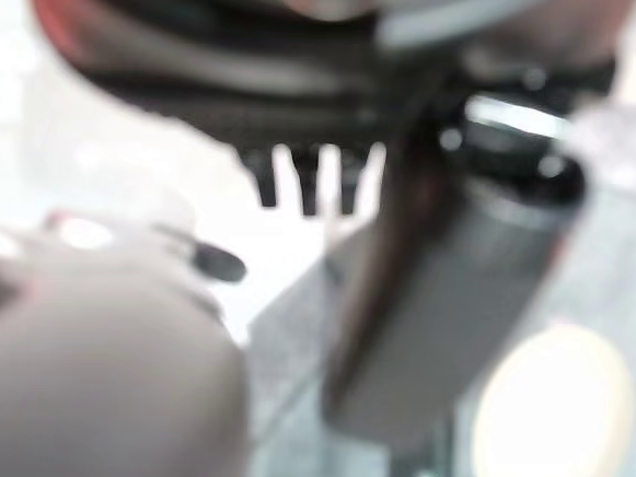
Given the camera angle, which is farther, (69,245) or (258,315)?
(258,315)

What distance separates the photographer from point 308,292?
58.6 centimetres

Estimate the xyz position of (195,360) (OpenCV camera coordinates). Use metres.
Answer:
(-0.026, 0.026, 0.072)

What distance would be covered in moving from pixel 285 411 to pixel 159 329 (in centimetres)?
21.0

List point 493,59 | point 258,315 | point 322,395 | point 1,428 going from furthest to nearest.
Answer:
point 258,315, point 322,395, point 1,428, point 493,59

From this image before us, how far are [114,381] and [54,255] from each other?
0.030 meters

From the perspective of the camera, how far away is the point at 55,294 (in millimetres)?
63

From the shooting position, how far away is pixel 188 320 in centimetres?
7.5

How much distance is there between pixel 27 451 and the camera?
0.229 ft

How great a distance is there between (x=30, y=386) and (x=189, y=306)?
0.030 metres

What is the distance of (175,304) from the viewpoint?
76 mm

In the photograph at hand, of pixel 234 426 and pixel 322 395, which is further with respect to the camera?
pixel 322 395

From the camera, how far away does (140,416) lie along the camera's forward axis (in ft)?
0.200

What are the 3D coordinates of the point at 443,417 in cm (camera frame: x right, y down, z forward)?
(3.8, 5.4, 9.7)

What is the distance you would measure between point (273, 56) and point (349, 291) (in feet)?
0.198

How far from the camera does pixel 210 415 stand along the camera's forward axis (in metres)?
0.070

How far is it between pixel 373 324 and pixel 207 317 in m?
0.040

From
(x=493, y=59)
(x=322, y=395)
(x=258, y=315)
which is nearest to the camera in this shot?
(x=493, y=59)

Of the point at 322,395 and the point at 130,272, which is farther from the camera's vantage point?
the point at 322,395

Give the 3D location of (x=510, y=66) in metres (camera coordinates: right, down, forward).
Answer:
(0.025, -0.023, 0.043)

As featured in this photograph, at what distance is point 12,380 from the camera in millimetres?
53

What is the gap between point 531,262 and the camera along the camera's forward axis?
1.99 inches

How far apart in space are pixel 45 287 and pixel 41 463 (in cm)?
4.1
